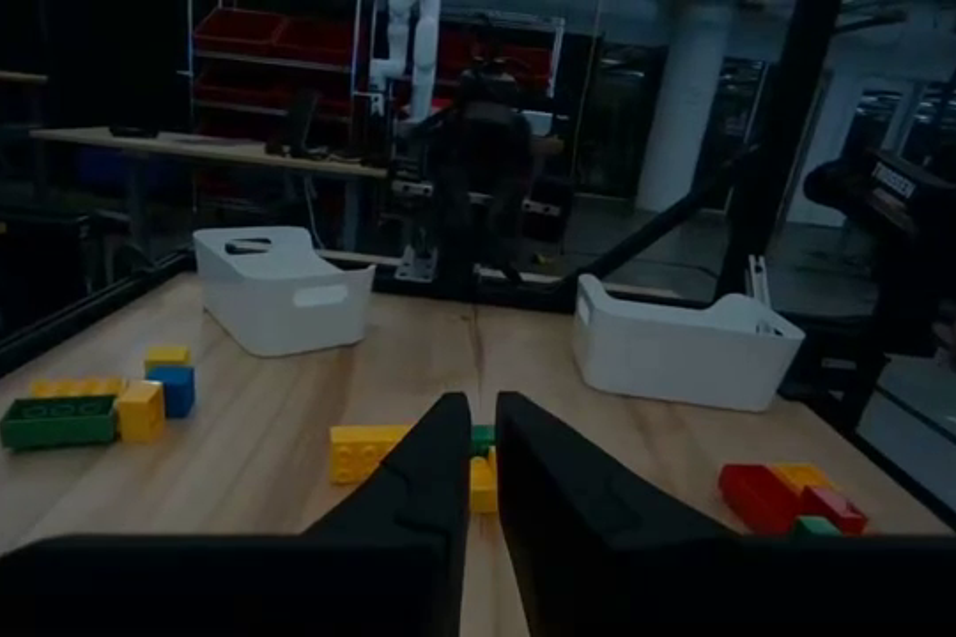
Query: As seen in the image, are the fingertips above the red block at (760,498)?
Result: Yes
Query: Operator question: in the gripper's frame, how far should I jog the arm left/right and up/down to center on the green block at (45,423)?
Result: 26cm to the left, 13cm down
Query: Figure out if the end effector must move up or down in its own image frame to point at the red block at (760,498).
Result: Down
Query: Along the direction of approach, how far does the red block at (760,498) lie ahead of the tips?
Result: 22cm
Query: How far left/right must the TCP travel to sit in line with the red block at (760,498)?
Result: 20cm to the right
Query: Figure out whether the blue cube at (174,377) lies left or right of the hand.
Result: Left
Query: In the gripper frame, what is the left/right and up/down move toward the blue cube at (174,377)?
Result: 21cm to the left, 13cm down
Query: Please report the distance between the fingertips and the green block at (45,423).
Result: 37cm
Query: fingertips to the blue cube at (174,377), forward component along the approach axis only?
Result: 29cm
